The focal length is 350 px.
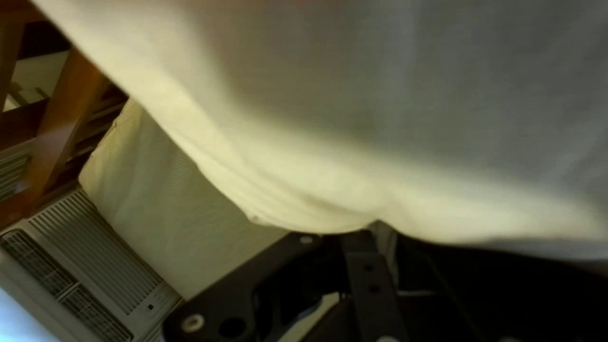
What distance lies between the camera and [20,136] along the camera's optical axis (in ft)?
2.352

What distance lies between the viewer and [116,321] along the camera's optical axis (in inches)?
38.96

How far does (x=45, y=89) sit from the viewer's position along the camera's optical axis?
2.314 feet

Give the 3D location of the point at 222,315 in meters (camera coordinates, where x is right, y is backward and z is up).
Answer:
(-0.021, -0.086, -0.035)

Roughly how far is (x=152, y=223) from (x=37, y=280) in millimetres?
354

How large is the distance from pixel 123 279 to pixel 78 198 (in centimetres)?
27.7

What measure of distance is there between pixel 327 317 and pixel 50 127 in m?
0.836

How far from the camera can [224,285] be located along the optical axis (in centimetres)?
9.7

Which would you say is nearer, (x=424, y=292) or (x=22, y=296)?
(x=424, y=292)

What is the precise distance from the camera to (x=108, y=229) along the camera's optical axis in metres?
1.057

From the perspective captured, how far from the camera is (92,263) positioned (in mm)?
1010

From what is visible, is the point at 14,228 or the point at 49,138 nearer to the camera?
the point at 49,138

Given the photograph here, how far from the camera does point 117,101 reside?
741mm

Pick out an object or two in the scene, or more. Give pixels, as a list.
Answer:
- pillow (333, 142)

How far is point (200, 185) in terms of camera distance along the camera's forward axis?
29.12 inches

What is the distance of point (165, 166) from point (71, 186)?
46.5 centimetres

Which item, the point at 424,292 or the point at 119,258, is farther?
the point at 119,258

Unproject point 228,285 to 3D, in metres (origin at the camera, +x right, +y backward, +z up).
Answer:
(-0.022, -0.097, -0.031)
